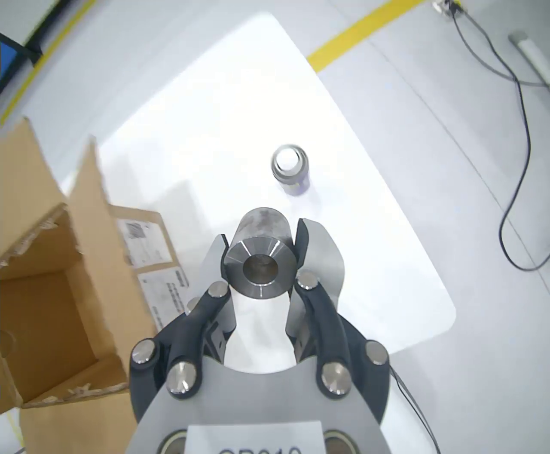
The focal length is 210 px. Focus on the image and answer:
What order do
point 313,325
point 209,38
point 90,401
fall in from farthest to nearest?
1. point 209,38
2. point 90,401
3. point 313,325

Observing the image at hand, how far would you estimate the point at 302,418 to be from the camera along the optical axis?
0.183ft

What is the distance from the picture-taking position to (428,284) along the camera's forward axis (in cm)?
29.0

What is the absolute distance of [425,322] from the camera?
290 mm

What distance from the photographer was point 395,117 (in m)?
0.81

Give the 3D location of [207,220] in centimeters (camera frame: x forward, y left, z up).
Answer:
(37.6, 10.8, 1.2)

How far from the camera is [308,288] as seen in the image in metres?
0.08

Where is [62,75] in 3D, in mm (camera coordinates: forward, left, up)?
(1247, 1355, 1025)

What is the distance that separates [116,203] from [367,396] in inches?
20.04

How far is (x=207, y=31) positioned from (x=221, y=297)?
1.43 m

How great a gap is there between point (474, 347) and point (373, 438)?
111.2cm

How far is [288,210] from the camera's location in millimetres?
340

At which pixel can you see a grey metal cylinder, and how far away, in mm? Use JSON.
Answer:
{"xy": [260, 262], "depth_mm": 119}

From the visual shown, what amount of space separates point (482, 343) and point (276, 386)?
44.92 inches

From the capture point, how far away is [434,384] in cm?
77.7

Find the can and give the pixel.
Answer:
(291,169)

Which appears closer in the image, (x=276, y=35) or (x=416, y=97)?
(x=276, y=35)

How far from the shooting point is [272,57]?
342mm

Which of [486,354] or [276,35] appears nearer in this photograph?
[276,35]
